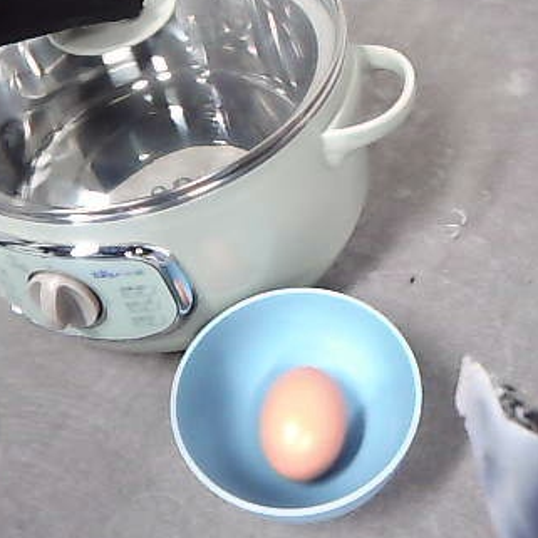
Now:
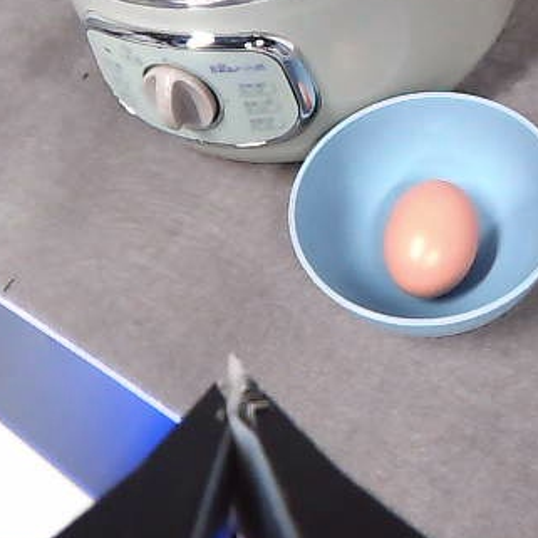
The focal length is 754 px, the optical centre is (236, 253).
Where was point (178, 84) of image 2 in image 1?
[62, 289]
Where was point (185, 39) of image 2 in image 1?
[68, 249]
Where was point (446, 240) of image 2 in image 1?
[317, 425]
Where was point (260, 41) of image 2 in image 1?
[139, 250]
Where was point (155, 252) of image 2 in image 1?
[39, 447]
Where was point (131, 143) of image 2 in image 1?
[17, 336]
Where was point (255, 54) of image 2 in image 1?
[134, 261]
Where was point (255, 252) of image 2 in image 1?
[141, 442]
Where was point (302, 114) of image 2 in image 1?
[181, 311]
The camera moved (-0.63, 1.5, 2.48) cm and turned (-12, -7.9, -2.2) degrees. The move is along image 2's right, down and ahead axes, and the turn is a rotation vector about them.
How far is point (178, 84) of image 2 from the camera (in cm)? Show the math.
Same point in image 1: (62, 289)
Lens distortion: small
With the camera's turn undone = (62, 289) rotated by (12, 7.9, 2.2) degrees = (169, 126)
Disparity in y = 126 - 84 = 42 px
Pixels from centre = 126 - 253 = -127 px
Depth = (focal length × move down - pixels from centre × move ahead) / disparity = (754 × 1.5 - (-127) × 2.48) / 42 = (1131 - (-314.96)) / 42 = 1445.96 / 42 = 34.4 cm
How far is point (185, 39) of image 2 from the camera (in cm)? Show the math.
Same point in image 1: (68, 249)
Lens distortion: small
With the camera's turn undone = (68, 249) rotated by (12, 7.9, 2.2) degrees = (175, 86)
Disparity in y = 86 - 39 = 47 px
Pixels from centre = 86 - 253 = -167 px
Depth = (focal length × move down - pixels from centre × move ahead) / disparity = (754 × 1.5 - (-167) × 2.48) / 47 = (1131 - (-414.16)) / 47 = 1545.16 / 47 = 32.9 cm
